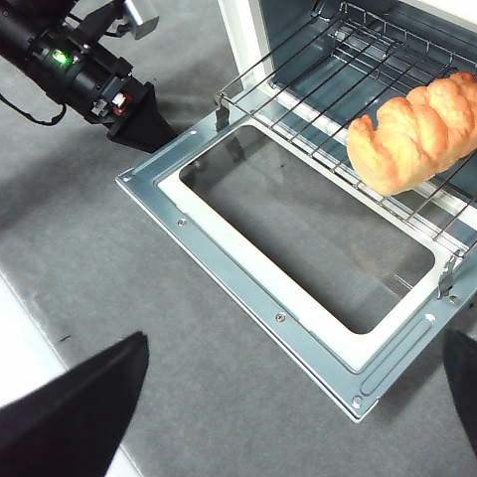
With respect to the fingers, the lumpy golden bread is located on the right.
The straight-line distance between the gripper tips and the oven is 10 inches.
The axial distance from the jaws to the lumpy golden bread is 8 inches.
